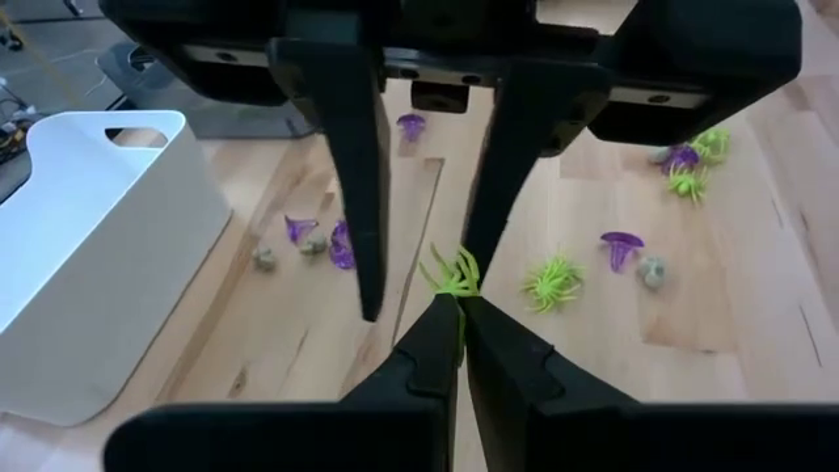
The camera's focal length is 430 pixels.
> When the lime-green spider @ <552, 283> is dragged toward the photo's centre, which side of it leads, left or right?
left
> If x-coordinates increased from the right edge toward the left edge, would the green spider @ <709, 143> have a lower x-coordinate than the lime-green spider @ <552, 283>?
yes
